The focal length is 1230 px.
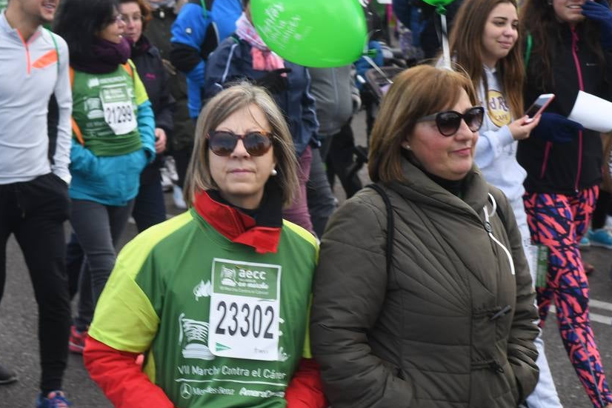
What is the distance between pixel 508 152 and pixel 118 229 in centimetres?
240

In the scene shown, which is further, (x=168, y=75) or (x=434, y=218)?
(x=168, y=75)

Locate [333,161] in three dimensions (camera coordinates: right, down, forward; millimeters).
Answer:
(209, -333, 9558)

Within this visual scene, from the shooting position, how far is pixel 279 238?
315 cm

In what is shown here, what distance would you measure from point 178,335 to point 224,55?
139 inches

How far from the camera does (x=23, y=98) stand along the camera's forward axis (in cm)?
558

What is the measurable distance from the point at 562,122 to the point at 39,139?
2369 millimetres

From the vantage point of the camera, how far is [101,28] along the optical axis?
20.2ft

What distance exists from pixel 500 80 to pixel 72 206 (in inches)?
91.4

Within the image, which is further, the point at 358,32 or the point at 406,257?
the point at 358,32

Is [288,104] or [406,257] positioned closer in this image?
[406,257]

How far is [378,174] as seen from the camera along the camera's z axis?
3.29 m

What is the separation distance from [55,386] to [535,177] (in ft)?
7.90

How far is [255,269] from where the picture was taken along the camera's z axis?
311cm

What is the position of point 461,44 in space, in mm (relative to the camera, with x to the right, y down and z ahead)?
(644, -661, 5132)

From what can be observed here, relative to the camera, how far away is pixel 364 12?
4.68m

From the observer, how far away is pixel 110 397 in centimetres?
307

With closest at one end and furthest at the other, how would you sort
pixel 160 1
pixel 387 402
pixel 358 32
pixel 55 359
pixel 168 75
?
pixel 387 402, pixel 358 32, pixel 55 359, pixel 168 75, pixel 160 1

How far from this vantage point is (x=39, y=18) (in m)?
5.56

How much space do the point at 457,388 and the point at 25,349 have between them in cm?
428

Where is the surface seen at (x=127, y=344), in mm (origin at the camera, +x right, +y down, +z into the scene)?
(-449, 353, 3064)

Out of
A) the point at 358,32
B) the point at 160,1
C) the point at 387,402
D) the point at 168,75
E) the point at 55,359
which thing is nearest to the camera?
the point at 387,402

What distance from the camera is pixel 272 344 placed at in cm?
310
